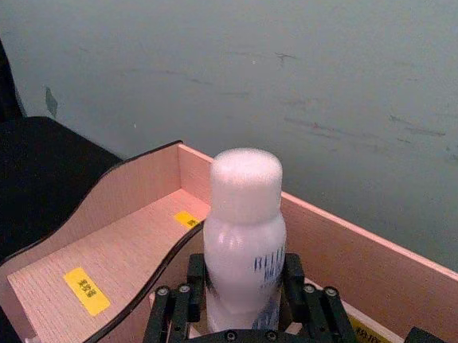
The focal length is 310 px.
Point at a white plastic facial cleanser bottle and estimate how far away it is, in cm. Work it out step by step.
Location: (244, 213)
Opposite edges: (203, 240), (285, 240)
Span in pixels = 285 - 203 = 82 px
True span: about 3.7 cm
Distance = focal length * true span / span in pixels = 310 * 3.7 / 82 = 14.0 cm
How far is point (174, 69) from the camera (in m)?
0.401
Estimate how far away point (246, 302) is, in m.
0.145
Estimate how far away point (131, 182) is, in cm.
29.5
